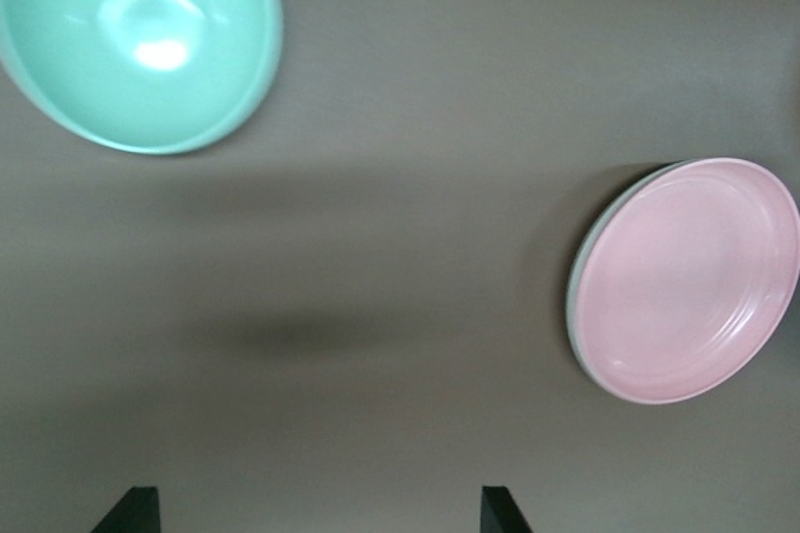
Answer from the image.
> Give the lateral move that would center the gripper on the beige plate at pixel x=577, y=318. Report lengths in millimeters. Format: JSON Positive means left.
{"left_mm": -178}
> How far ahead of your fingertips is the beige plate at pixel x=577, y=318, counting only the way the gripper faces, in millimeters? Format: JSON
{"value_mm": 253}
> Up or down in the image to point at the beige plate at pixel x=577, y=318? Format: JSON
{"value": "up"}
